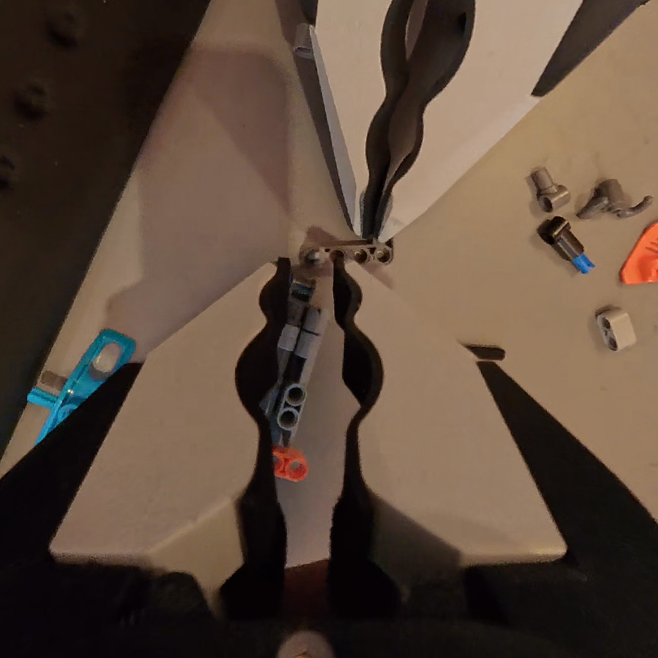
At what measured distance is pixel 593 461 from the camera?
7.8cm

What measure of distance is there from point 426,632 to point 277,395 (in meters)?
0.117

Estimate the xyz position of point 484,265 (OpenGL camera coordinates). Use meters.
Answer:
(0.056, 0.024, -0.188)

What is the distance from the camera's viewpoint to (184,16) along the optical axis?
150 millimetres

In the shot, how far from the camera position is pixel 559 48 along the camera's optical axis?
112 mm

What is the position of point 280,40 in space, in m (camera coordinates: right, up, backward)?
(-0.017, 0.097, -0.166)

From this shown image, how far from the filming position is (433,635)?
0.175 feet

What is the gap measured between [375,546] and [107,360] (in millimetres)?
122

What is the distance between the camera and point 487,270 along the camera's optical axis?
18.9 centimetres

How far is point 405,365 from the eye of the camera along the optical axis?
9.4cm

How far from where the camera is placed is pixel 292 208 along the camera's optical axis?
0.173 meters

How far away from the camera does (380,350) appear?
0.322 ft

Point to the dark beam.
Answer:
(351, 252)
